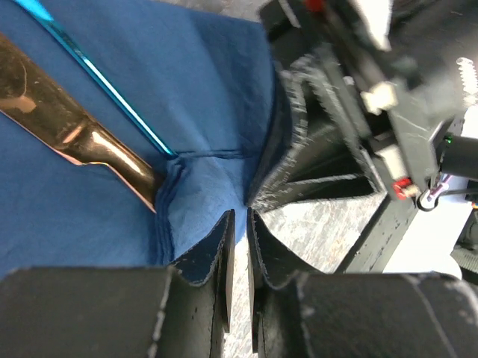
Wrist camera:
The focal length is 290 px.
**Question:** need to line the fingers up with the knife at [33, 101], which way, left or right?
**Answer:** left

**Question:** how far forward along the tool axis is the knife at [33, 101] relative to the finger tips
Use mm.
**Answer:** 9

